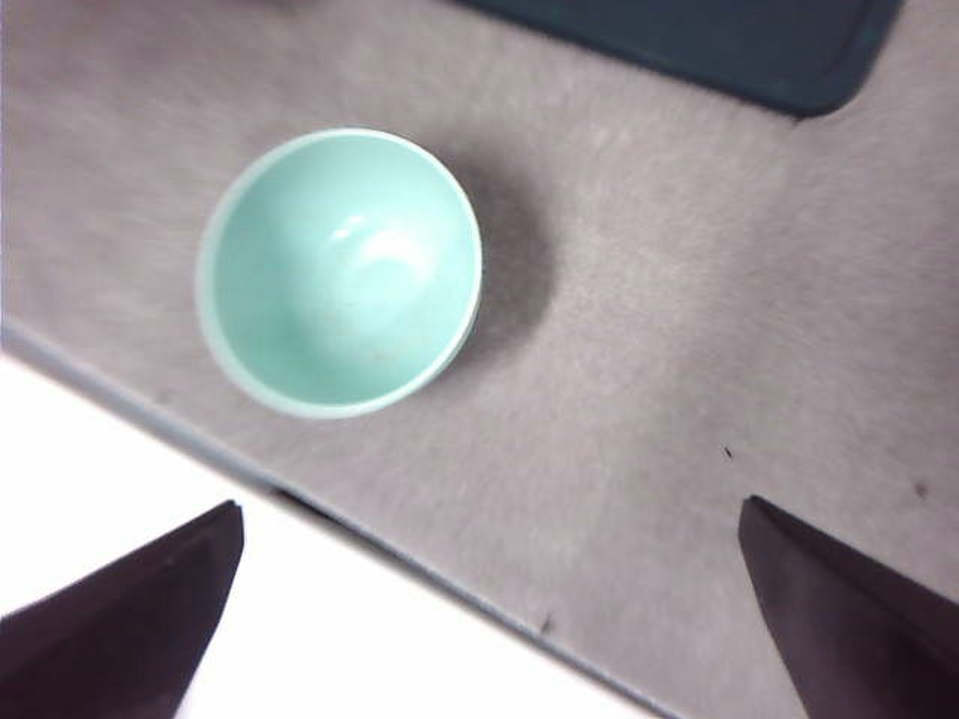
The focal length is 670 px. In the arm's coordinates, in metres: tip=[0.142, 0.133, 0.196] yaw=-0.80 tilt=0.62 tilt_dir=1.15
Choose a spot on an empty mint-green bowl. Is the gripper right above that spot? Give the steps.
Empty mint-green bowl: at (343, 270)
Going straight down, the gripper lands at: (595, 508)
Gap right in the image ~ -0.117 m
Gap up in the image ~ 0.112 m
Image right, in the arm's axes = (cos(yaw), sin(yaw)) = (cos(-0.80), sin(-0.80)) = (0.697, -0.717)
Image up, in the arm's axes = (-sin(yaw), cos(yaw)) = (0.717, 0.697)
Move = gap right * image right + gap up * image up = -0.117 * (0.697, -0.717) + 0.112 * (0.717, 0.697) = (-0.001, 0.162) m
Goal = tip + move = (0.142, 0.133) + (-0.001, 0.162) = (0.141, 0.295) m
Distance to move = sqrt((-0.001)**2 + 0.162**2) = 0.162 m
Lined up (within 0.02 m)? 0.162 >= 0.02, so no
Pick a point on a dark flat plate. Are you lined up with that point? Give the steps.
Dark flat plate: at (706, 38)
Going straight down, the gripper lands at: (595, 508)
Gap right in the image ~ 0.056 m
Gap up in the image ~ 0.210 m
Image right, in the arm's axes = (cos(yaw), sin(yaw)) = (cos(-0.80), sin(-0.80)) = (0.697, -0.717)
Image up, in the arm's axes = (-sin(yaw), cos(yaw)) = (0.717, 0.697)
Move = gap right * image right + gap up * image up = 0.056 * (0.697, -0.717) + 0.210 * (0.717, 0.697) = (0.190, 0.106) m
Goal = tip + move = (0.142, 0.133) + (0.190, 0.106) = (0.332, 0.239) m
Distance to move = sqrt(0.190**2 + 0.106**2) = 0.218 m
Lined up (within 0.02 m)? 0.218 >= 0.02, so no
